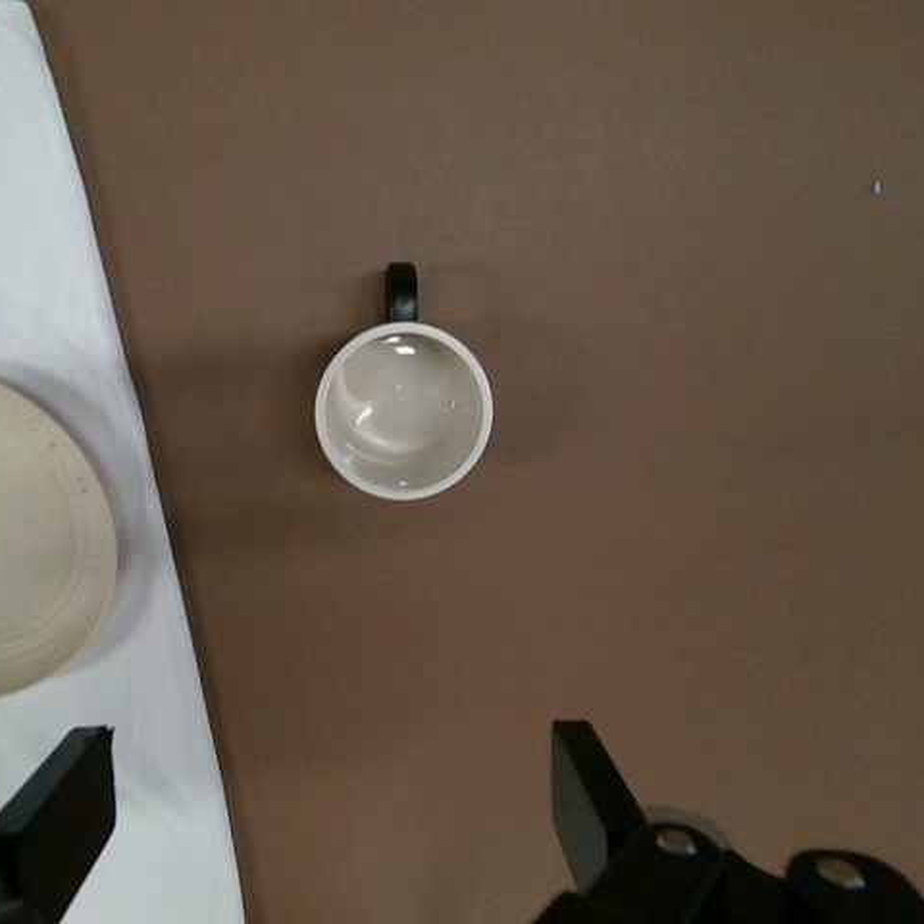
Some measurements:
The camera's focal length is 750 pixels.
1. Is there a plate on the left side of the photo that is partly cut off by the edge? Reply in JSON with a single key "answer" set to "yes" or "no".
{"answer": "yes"}
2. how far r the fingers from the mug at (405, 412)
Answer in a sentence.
The mug at (405, 412) is 0.332 m away.
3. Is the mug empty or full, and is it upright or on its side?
Empty and upright
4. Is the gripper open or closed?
Open
